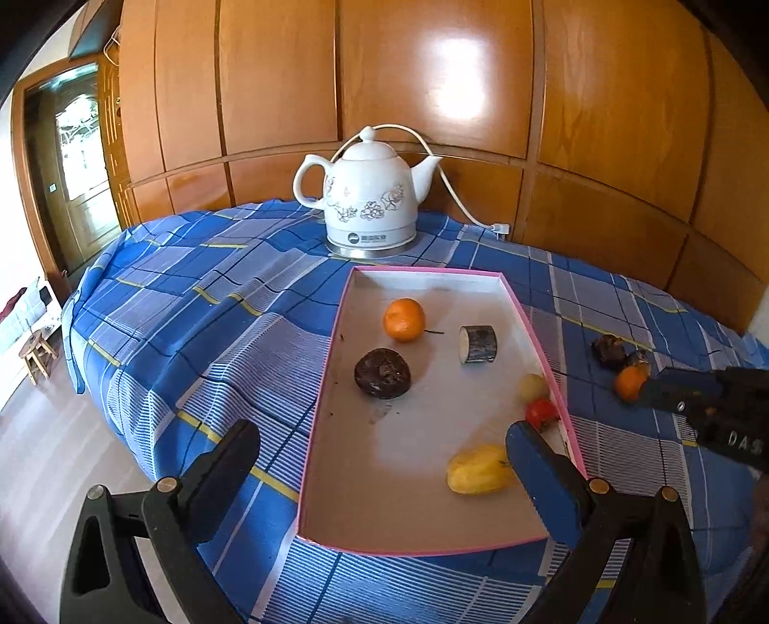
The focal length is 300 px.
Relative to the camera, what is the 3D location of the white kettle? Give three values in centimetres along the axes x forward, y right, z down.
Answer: (38.1, -2.1, -18.8)
